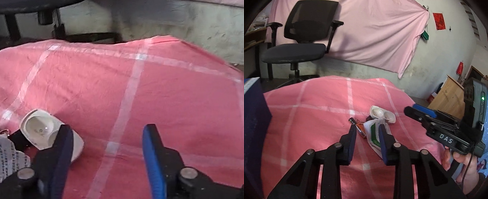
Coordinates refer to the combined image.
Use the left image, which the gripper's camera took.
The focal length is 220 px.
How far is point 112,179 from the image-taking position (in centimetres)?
14.0

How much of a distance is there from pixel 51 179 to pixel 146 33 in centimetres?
112.4

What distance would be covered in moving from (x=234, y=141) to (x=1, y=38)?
1.713 meters

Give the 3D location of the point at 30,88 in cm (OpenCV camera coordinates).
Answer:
(-9.0, -1.0, 20.4)

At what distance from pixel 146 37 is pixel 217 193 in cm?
113.5

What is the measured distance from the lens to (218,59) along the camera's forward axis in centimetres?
23.3

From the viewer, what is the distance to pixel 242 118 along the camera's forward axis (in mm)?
164

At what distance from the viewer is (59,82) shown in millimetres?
204

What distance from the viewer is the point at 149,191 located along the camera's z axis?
5.16 inches

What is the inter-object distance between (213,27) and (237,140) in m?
0.993

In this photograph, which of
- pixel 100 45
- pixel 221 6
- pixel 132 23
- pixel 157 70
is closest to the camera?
pixel 157 70

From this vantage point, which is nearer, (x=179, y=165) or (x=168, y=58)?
(x=179, y=165)

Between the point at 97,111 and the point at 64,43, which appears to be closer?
the point at 97,111

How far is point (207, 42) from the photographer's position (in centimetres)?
105.7

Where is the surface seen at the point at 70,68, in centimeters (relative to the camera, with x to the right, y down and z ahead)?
(-5.1, -3.0, 21.4)

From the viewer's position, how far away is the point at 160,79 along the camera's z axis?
0.197 metres

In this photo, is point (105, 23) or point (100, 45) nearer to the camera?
point (100, 45)

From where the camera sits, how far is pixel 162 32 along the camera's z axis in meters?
1.094

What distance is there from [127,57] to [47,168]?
6.08 inches

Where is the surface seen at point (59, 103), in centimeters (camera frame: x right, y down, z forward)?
(-5.5, 0.4, 19.0)

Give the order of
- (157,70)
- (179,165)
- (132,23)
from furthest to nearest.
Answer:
(132,23) → (157,70) → (179,165)

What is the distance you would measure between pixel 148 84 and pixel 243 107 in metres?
0.089

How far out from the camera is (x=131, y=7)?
1049 mm
